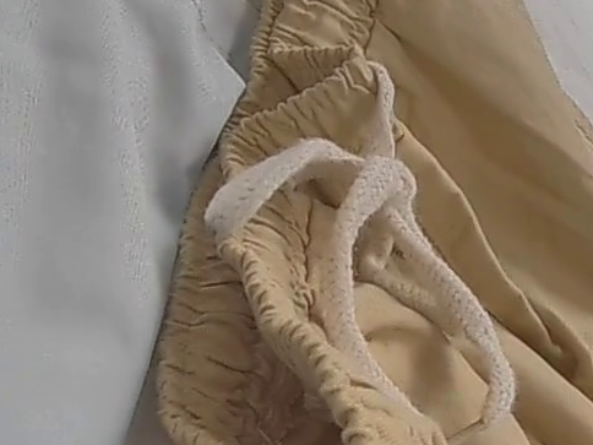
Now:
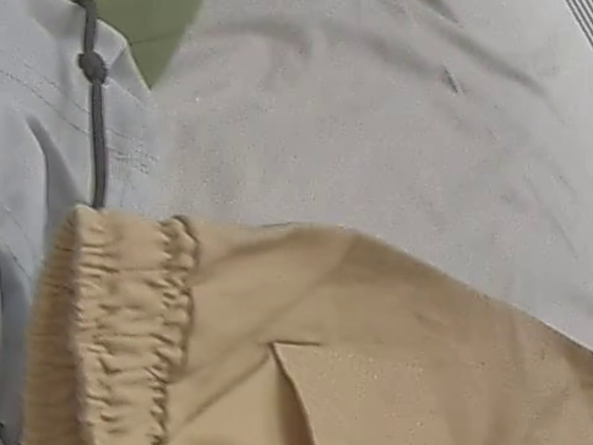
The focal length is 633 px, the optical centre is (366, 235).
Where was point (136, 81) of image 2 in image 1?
out of view
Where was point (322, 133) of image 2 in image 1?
out of view
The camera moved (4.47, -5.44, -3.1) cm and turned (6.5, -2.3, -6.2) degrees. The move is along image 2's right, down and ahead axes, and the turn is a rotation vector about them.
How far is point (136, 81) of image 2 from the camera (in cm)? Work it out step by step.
Same point in image 1: out of view, so can't triangulate
Estimated depth ≈ 22.2 cm
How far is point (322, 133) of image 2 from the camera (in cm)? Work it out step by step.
Same point in image 1: out of view, so can't triangulate
Estimated depth ≈ 32.6 cm
